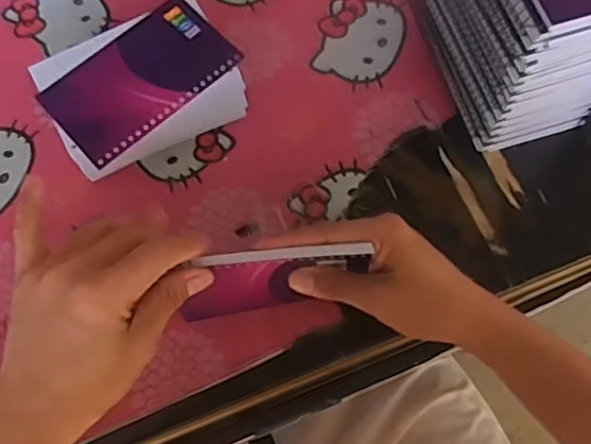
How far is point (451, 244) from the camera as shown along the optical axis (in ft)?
1.526

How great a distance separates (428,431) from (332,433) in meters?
0.090

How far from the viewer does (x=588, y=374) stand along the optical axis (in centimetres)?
37.8

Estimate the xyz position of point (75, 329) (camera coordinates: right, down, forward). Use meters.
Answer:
(-0.109, 0.054, 0.321)

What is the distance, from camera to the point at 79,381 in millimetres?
327

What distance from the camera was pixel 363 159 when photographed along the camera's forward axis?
490 mm

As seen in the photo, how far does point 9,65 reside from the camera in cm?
54.3

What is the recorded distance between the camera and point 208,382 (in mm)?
437

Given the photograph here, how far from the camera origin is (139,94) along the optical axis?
0.453m

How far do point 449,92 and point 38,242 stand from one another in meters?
0.322

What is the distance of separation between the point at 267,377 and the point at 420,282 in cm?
13.5

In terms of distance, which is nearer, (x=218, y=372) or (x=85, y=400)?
(x=85, y=400)

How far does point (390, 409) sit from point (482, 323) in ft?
0.806

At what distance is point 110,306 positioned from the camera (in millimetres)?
322

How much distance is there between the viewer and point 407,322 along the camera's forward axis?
0.386m

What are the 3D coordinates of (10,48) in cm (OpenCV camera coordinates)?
(-24.0, -14.6, 55.0)

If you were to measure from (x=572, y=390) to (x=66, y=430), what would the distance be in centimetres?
29.5

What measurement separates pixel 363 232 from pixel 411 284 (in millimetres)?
43

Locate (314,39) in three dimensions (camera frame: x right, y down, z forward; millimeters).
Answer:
(18, -152, 532)
